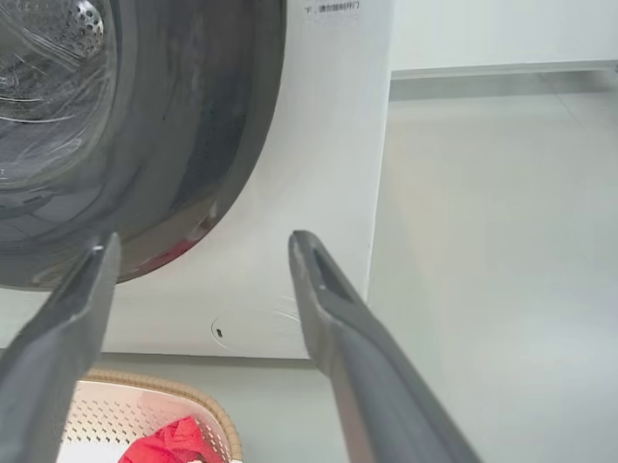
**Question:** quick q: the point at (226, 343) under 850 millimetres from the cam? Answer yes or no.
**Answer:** Yes.

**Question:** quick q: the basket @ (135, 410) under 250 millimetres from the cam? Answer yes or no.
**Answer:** No.

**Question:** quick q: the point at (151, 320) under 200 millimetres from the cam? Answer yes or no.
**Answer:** No.

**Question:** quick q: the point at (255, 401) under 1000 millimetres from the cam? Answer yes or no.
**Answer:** Yes.

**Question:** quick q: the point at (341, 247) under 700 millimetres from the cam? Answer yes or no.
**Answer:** Yes.

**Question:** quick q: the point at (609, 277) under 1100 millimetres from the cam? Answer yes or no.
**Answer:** Yes.

